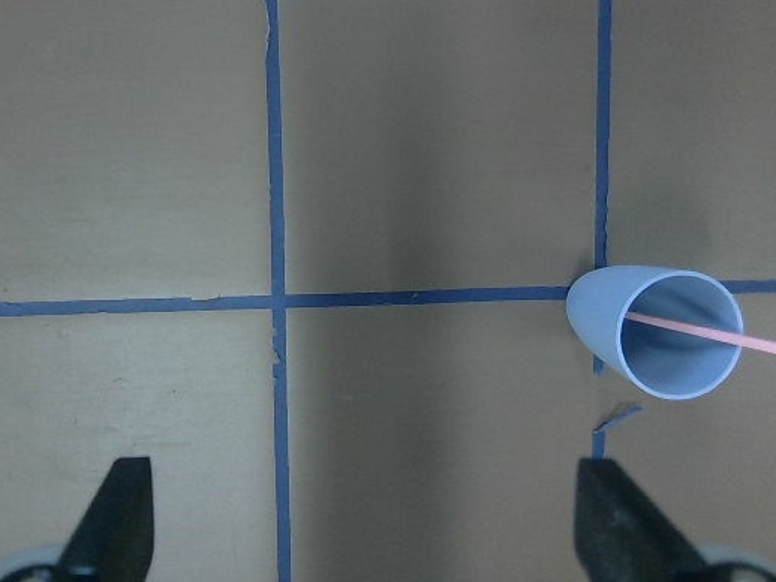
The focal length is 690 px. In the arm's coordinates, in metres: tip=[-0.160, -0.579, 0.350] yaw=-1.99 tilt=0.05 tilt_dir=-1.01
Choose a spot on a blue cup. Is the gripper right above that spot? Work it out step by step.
Blue cup: at (676, 365)
Spot straight below the gripper: (309, 271)
Gap right in the picture: about 0.239 m
Gap up in the picture: about -0.057 m
Picture right, in the arm's axes = (cos(yaw), sin(yaw)) = (cos(-1.99), sin(-1.99)) = (-0.407, -0.913)
Picture up, in the arm's axes = (-sin(yaw), cos(yaw)) = (0.913, -0.407)
Move = gap right * picture right + gap up * picture up = 0.239 * (-0.407, -0.913) + (-0.057) * (0.913, -0.407) = (-0.149, -0.195) m
New position = tip + move = (-0.160, -0.579) + (-0.149, -0.195) = (-0.309, -0.774) m
Length of the move = sqrt((-0.149)^2 + (-0.195)^2) = 0.245 m
Lined up (within 0.02 m)? 0.245 >= 0.02, so no
